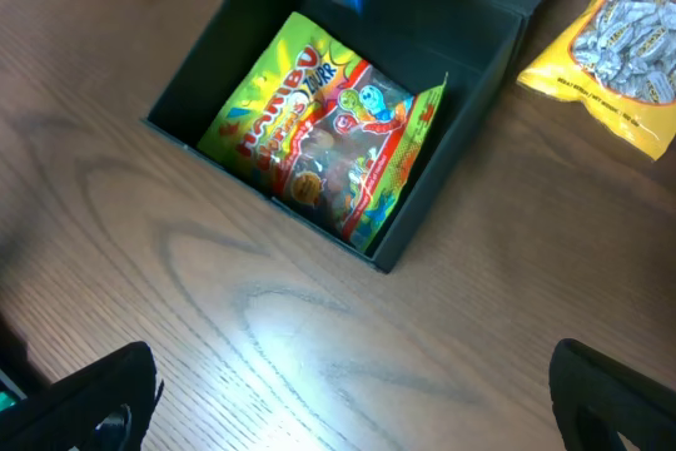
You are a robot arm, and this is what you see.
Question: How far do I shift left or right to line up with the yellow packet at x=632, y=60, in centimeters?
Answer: right 19.8 cm

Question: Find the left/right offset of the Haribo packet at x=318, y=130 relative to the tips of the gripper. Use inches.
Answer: left 0.9 in

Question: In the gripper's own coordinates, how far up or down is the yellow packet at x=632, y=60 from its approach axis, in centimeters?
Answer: up 5.8 cm

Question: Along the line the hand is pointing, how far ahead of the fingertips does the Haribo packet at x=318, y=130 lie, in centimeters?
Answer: 24.5 cm

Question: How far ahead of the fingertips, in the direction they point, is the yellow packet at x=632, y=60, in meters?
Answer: 0.232 m

